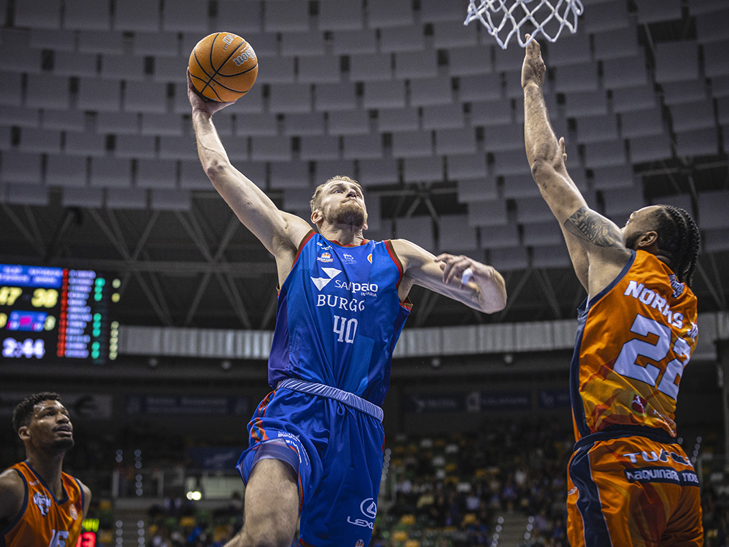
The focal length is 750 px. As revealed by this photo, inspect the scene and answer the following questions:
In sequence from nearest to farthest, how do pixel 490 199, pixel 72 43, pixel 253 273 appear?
pixel 72 43 < pixel 490 199 < pixel 253 273

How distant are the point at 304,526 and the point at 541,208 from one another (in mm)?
13721

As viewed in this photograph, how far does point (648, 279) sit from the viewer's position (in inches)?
124

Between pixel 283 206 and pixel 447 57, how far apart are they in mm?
4864

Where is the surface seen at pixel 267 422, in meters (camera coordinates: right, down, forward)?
(-0.42, 0.64, 3.22)

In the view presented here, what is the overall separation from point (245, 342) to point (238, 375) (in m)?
2.34

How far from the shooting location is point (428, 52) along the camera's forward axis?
13.0 metres

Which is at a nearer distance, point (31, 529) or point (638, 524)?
point (638, 524)

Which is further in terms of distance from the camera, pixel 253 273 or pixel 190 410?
pixel 190 410

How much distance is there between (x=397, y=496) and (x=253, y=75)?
1629 centimetres

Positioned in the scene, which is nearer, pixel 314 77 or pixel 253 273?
pixel 314 77

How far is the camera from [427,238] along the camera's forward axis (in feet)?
55.3

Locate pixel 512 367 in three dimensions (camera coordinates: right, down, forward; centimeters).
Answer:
(463, 295, 2380)

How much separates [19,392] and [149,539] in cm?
841

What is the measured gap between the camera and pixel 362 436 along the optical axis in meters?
3.35

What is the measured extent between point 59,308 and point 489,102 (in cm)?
877

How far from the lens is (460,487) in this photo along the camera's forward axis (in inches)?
822

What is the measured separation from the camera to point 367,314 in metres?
3.54

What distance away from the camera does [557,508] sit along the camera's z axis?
57.9ft

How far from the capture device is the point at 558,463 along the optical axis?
2140cm

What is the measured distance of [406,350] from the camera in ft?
72.4

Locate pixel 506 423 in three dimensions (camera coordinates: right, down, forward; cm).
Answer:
(451, 476, 2403)

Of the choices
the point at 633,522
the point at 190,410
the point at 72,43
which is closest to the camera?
the point at 633,522
